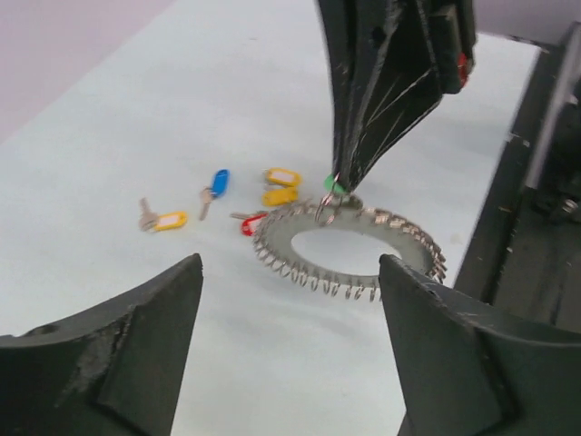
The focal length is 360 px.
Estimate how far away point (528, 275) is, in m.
0.393
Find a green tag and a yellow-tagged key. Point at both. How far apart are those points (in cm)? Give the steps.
Green tag: pixel (338, 188), depth ≈ 21.3 cm
Yellow-tagged key: pixel (277, 197), depth ≈ 46.4 cm
Difference across the image ≈ 4.9 cm
Depth difference = 46.4 - 21.3 = 25.1 cm
Straight-line distance = √(difference across the image² + depth difference²) = √(4.9² + 25.1²) = 25.6 cm
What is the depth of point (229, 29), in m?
0.682
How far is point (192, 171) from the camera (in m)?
0.508
